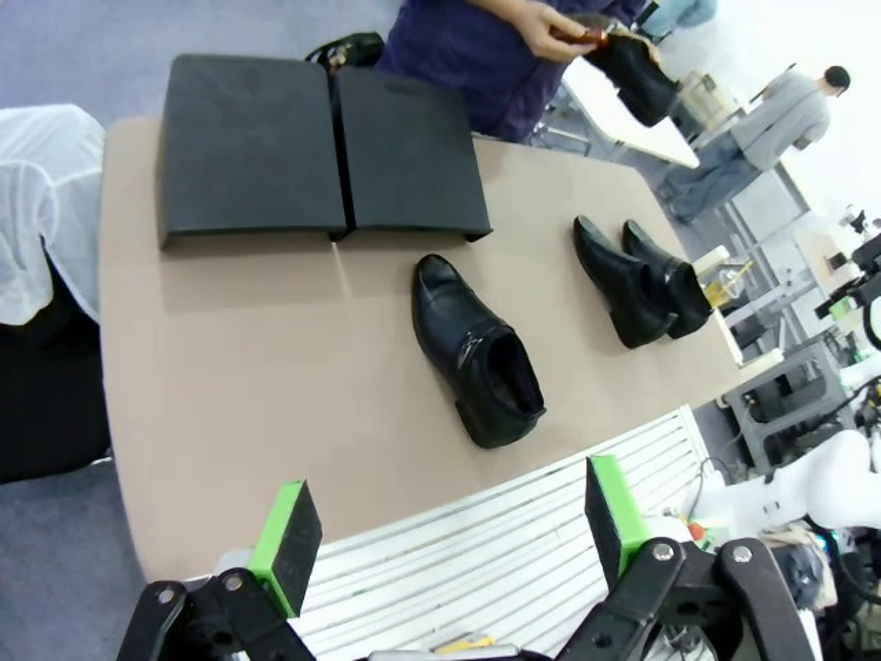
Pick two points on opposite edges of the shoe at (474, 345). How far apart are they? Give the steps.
Physical size ≈ 10.6 cm
Endpoints: (435, 367), (509, 327)
Size in the image = √((509 - 435)² + (367 - 327)²) = 84 px
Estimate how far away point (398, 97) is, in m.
0.659
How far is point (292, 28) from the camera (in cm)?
218.0
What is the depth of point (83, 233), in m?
0.723
